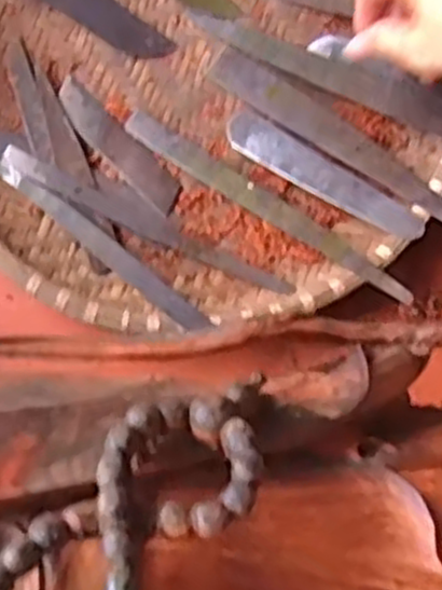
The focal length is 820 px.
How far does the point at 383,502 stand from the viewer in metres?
0.26

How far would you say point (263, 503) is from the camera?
256mm

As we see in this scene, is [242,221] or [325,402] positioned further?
[242,221]

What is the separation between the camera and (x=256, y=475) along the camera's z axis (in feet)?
0.73

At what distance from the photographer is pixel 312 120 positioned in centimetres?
48.4

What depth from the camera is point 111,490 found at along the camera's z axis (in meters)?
0.22

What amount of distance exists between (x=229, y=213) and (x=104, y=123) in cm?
9.6

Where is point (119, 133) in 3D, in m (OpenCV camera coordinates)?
(-0.063, -0.100, 0.498)

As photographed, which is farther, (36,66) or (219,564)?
(36,66)

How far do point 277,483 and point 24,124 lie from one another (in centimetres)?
31.8

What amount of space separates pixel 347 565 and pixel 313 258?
0.802 feet

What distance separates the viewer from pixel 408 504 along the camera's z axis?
0.26 m

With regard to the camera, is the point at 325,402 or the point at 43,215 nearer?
the point at 325,402

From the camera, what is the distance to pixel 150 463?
9.62 inches

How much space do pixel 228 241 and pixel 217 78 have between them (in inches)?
4.13

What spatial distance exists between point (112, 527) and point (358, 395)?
9.8 centimetres

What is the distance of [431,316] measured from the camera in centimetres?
47.8

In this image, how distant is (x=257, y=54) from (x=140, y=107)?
0.08 m

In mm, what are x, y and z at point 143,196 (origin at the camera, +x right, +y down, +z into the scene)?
(-46, -59, 487)

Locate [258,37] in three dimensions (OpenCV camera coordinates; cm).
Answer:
(2.3, -16.0, 49.5)

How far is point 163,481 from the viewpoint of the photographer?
25.2 cm

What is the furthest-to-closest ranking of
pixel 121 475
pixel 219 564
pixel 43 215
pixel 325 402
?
pixel 43 215, pixel 325 402, pixel 219 564, pixel 121 475

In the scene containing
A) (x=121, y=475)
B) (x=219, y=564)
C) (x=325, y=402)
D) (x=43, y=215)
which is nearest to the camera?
(x=121, y=475)
